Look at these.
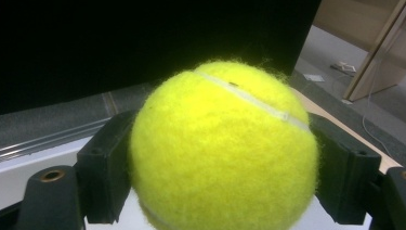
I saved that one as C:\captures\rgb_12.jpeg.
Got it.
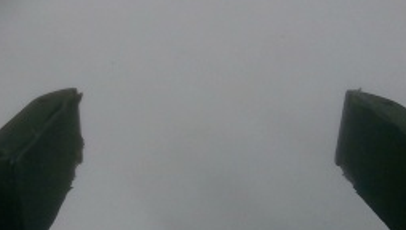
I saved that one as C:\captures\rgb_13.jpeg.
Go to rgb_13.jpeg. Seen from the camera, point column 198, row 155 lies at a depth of 0.7ft.
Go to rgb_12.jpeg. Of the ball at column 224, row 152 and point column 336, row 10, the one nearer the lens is the ball at column 224, row 152.
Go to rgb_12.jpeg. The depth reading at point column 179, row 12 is 3.7ft.
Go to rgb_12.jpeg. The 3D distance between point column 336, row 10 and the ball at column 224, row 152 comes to 5.9ft.
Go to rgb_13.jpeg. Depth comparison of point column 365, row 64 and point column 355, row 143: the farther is point column 365, row 64.
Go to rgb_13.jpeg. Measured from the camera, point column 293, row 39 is 0.9ft away.
